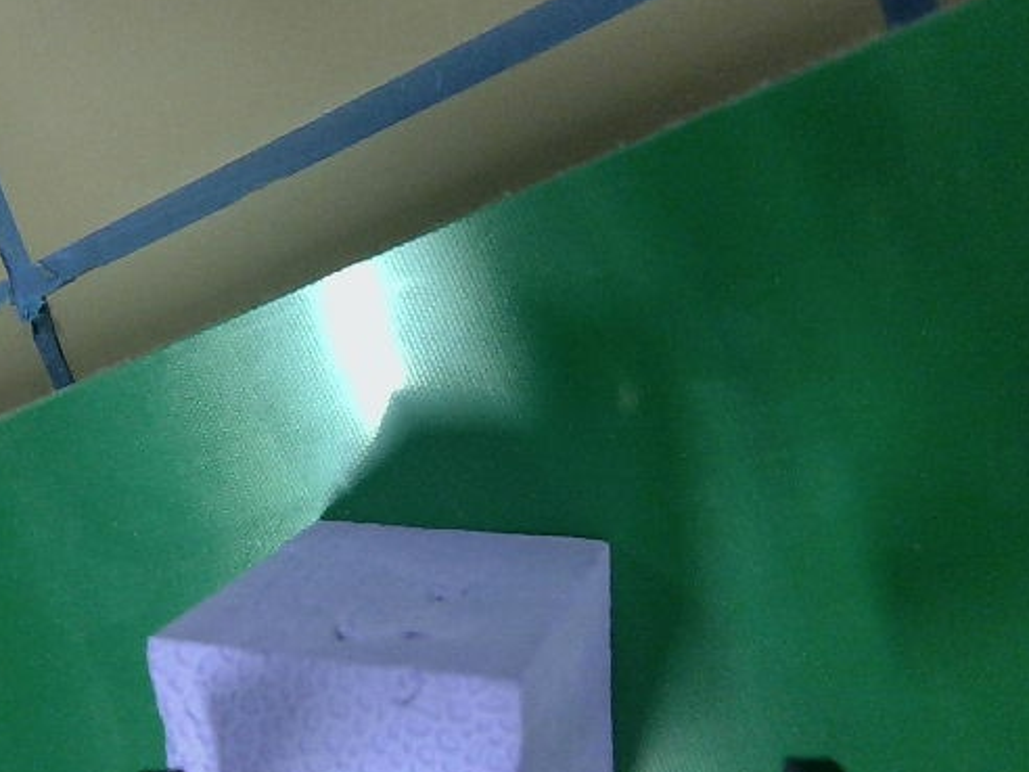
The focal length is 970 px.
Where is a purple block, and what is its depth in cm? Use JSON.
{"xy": [385, 708], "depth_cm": 14.1}
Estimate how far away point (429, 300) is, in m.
0.175
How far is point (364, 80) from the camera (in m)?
0.240
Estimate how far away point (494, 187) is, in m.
0.235
